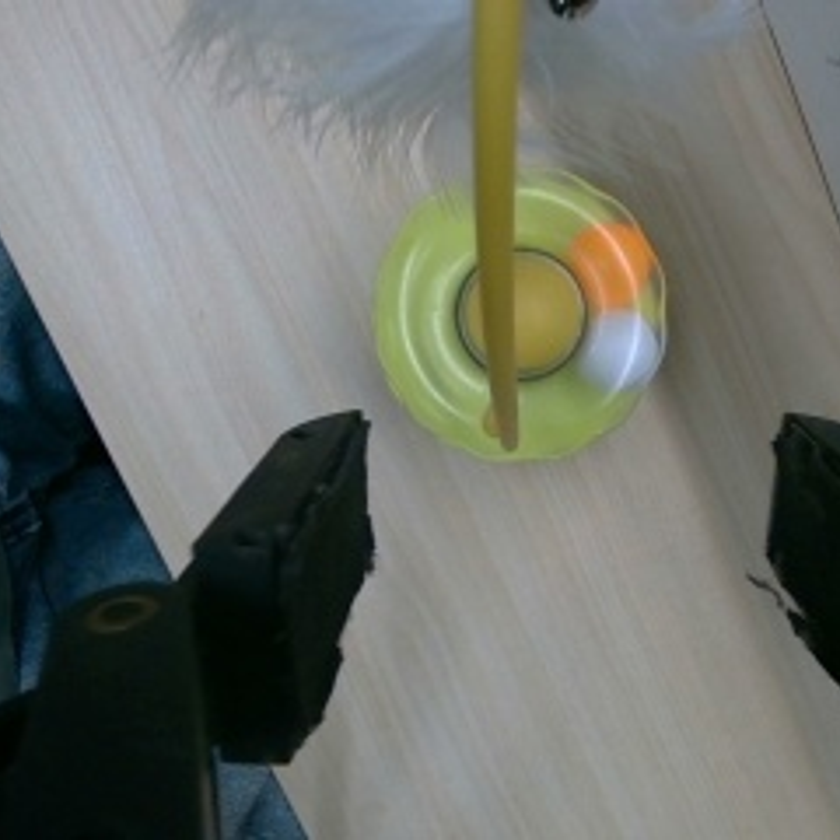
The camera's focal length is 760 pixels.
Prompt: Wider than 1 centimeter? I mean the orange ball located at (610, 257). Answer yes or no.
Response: yes

